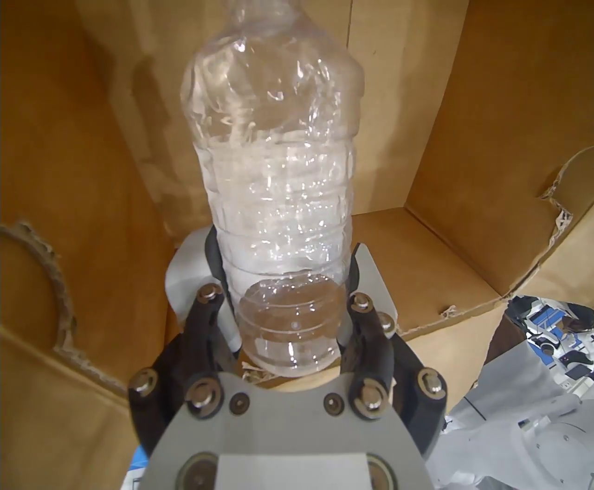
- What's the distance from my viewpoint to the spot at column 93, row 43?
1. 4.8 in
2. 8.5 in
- 1. 4.8 in
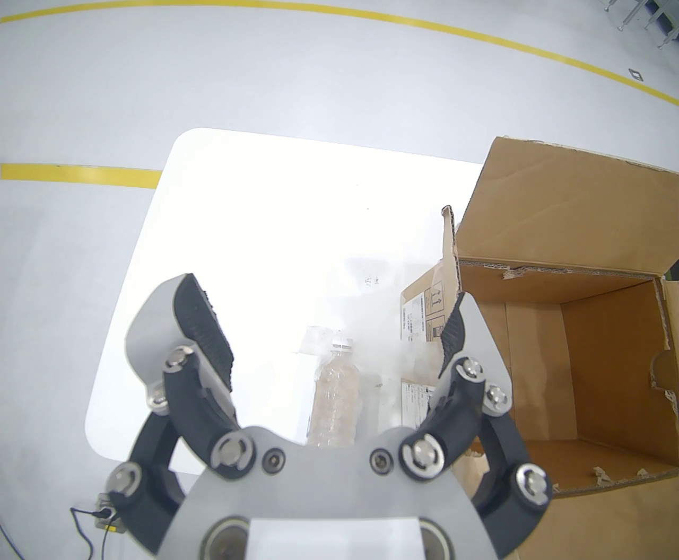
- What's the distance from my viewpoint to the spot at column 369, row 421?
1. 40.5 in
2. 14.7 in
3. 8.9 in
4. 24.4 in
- 2. 14.7 in
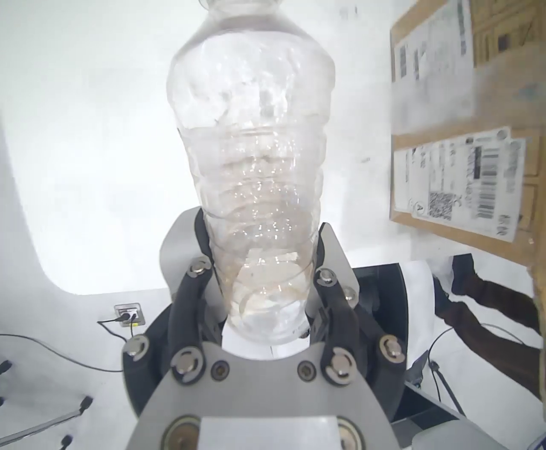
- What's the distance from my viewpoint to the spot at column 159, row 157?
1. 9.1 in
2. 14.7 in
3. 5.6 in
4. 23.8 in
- 1. 9.1 in
